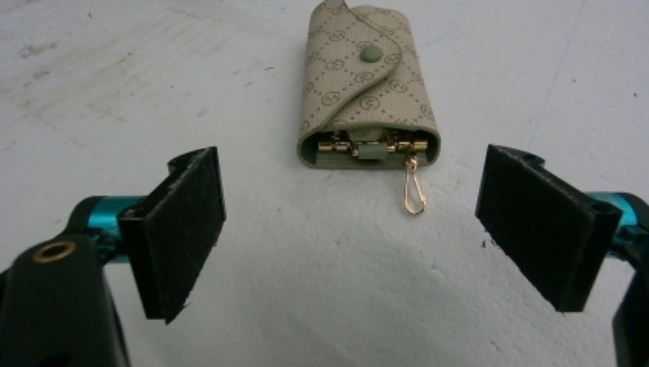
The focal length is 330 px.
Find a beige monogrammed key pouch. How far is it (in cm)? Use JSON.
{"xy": [368, 126], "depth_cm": 13.6}
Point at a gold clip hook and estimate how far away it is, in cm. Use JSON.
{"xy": [410, 161], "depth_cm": 14.8}
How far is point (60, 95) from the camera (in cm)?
18.7
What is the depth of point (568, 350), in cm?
10.8
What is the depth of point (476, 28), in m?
0.224
